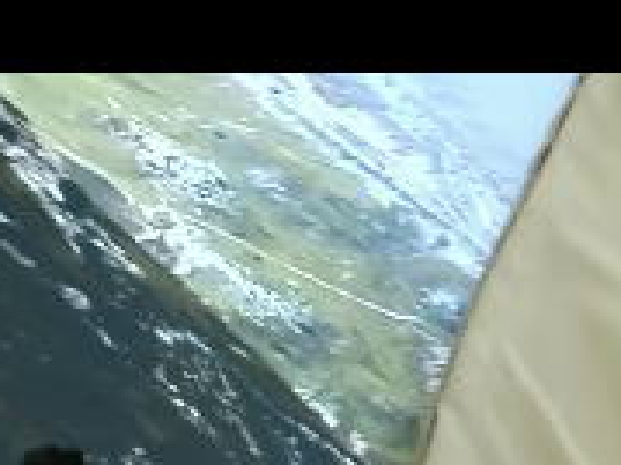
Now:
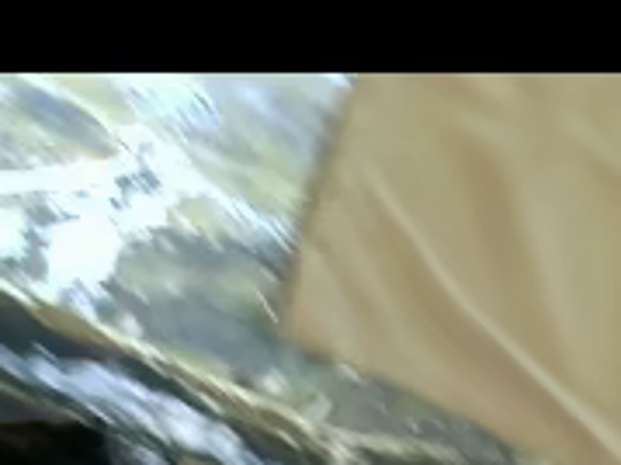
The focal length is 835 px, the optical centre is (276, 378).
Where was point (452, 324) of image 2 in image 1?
out of view
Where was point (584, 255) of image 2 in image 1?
out of view
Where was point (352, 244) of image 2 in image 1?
[482, 408]
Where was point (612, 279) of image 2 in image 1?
out of view
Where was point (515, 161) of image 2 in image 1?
out of view
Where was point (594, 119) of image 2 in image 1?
out of view
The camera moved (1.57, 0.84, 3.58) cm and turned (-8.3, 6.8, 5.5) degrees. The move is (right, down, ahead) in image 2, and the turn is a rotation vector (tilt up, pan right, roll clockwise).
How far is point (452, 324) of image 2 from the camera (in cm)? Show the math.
Match in image 1: out of view, so can't triangulate
Estimated depth ≈ 39.2 cm
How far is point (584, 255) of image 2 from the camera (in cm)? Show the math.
Match in image 1: out of view, so can't triangulate
Estimated depth ≈ 42.7 cm
